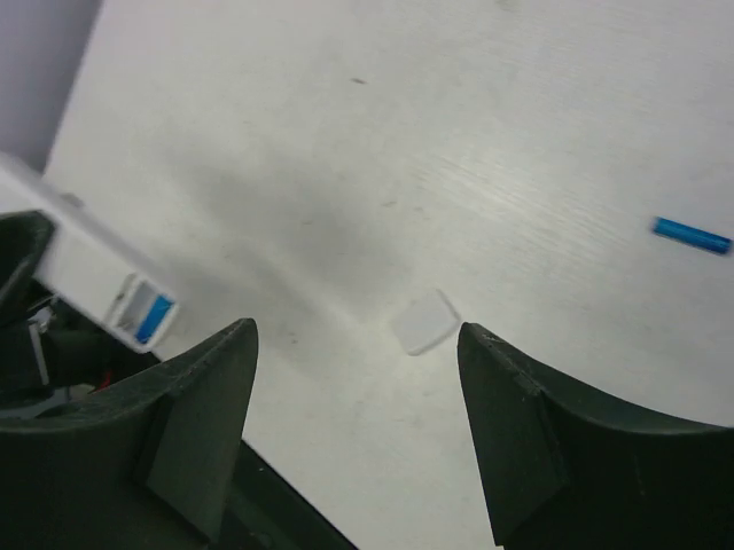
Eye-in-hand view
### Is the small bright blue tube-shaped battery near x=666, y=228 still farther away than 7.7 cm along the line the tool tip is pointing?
Yep

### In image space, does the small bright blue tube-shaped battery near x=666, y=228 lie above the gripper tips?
Yep

